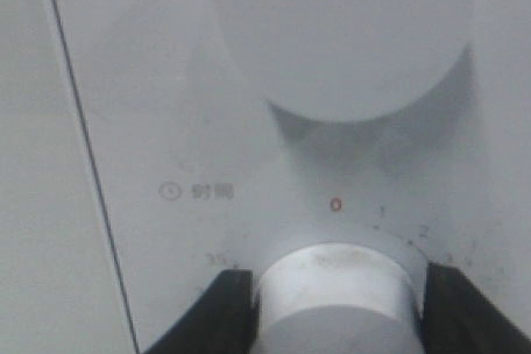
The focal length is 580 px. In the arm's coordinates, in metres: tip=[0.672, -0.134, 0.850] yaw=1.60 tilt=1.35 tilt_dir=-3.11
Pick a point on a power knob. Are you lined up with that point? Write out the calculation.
Power knob: pixel (342, 8)
Where the gripper would land if lowered vertically: (336, 311)
Error right in the image ≈ -0.002 m
Error up in the image ≈ -0.006 m, ignoring height (the point only appears above the landing spot because of the viewpoint)
Image right, in the arm's axes = (cos(yaw), sin(yaw)) = (cos(1.60), sin(1.60)) = (-0.029, 1.000)
Image up, in the arm's axes = (-sin(yaw), cos(yaw)) = (-1.000, -0.029)
Move = error right × image right + error up × image up = -0.002 × (-0.029, 1.000) + (-0.006) × (-1.000, -0.029) = (0.006, -0.002) m
Target = tip + move = (0.672, -0.134) + (0.006, -0.002) = (0.678, -0.136) m
Distance to move = √(0.006² + (-0.002)²) = 0.006 m
Lined up (within 0.02 m)? 0.006 < 0.02, so yes
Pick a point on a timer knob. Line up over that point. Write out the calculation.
Timer knob: pixel (335, 334)
Where the gripper would land if lowered vertically: (336, 311)
Error right in the image ≈ 0.000 m
Error up in the image ≈ -0.009 m
Image right, in the arm's axes = (cos(yaw), sin(yaw)) = (cos(1.60), sin(1.60)) = (-0.029, 1.000)
Image up, in the arm's axes = (-sin(yaw), cos(yaw)) = (-1.000, -0.029)
Move = error right × image right + error up × image up = 0.000 × (-0.029, 1.000) + (-0.009) × (-1.000, -0.029) = (0.009, 0.000) m
Target = tip + move = (0.672, -0.134) + (0.009, 0.000) = (0.681, -0.134) m
Distance to move = √(0.009² + 0.000²) = 0.009 m
Already lined up (within 0.02 m)? 0.009 < 0.02, so yes
